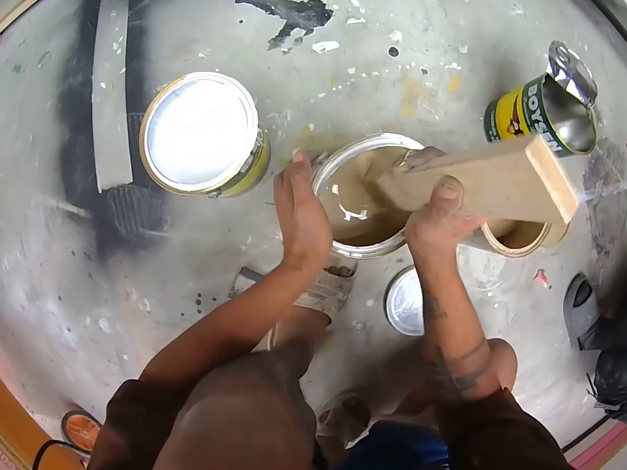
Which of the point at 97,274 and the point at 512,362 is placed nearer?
the point at 512,362

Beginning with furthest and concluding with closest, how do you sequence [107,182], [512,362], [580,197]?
[580,197] → [107,182] → [512,362]

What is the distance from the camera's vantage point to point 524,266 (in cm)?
61.9

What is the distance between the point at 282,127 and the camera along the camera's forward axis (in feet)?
1.846

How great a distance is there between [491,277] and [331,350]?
392 mm

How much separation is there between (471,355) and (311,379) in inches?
16.03

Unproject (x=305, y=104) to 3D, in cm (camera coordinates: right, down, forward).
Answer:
(-1.9, -24.9, 56.0)

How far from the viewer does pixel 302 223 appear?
0.329 m

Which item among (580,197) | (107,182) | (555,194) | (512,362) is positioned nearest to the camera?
(555,194)

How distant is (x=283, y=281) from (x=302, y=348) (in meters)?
0.210

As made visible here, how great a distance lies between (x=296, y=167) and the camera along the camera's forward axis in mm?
328

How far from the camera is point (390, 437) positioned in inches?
16.51

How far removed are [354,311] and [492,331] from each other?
1.141 ft

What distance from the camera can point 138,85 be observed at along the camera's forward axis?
1.751 ft

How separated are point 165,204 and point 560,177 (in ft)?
2.012

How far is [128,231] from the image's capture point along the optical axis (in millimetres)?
568

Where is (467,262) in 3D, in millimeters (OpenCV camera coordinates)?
(330, 59, 607)

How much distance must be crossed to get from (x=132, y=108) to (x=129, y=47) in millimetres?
160

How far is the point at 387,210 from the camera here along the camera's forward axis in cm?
44.6

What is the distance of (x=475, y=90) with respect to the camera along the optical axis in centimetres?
57.2

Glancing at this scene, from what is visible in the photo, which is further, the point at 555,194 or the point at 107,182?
the point at 107,182

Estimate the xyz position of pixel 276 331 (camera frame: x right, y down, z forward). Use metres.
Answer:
(-0.072, 0.183, 0.566)
